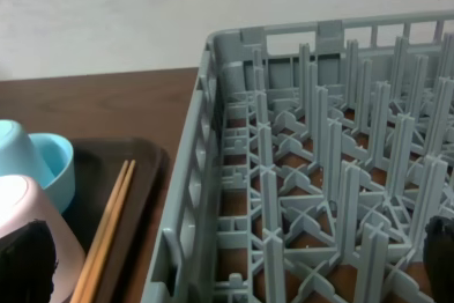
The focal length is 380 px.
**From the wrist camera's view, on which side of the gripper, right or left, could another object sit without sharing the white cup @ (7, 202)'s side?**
right

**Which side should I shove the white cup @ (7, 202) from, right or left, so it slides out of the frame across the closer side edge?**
right

